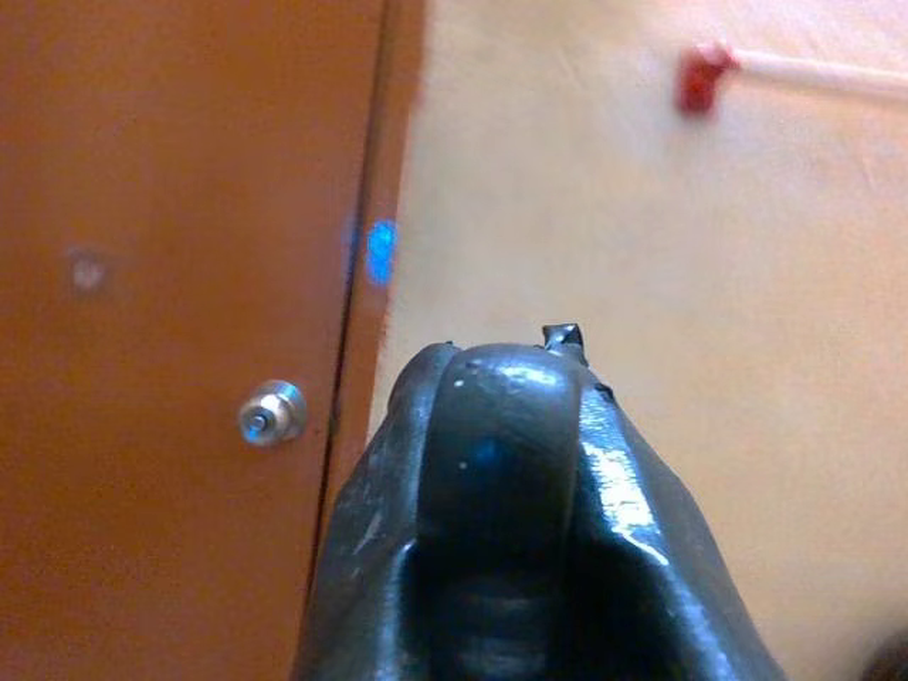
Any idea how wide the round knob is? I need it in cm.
6.9 cm.

